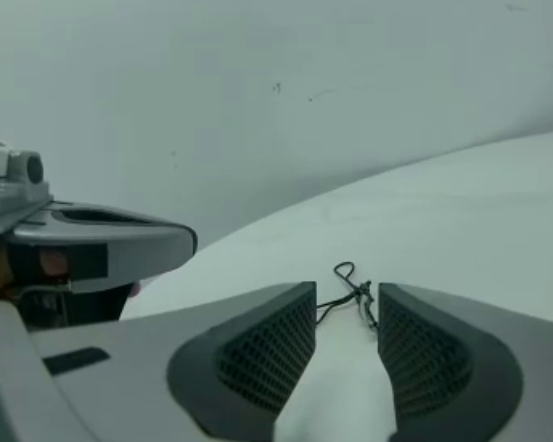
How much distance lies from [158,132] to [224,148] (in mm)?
148

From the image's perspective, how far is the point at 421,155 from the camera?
0.432 m

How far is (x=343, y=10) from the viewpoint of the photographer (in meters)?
0.331

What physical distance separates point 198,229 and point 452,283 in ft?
1.664

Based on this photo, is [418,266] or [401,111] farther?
[401,111]

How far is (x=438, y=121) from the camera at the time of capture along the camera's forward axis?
39.5 cm

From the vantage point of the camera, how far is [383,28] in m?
0.333

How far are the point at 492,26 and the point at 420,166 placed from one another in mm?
374

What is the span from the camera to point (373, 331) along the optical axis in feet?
0.587

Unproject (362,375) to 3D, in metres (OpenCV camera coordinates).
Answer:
(0.052, 0.108, 0.153)

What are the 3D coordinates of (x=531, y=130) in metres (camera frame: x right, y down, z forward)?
(0.615, -0.192, 0.359)

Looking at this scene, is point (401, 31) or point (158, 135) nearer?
point (401, 31)

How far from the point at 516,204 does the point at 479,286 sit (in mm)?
151

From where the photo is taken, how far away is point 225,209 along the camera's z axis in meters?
0.538

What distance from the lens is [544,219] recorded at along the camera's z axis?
16.8cm

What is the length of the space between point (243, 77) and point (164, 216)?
349 millimetres

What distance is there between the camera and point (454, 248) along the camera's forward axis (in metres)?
0.208

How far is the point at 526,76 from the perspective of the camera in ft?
0.996

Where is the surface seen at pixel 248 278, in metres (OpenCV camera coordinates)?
(-0.034, 0.068, 0.301)

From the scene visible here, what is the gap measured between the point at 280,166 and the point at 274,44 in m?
0.237

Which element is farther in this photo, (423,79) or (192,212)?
(192,212)
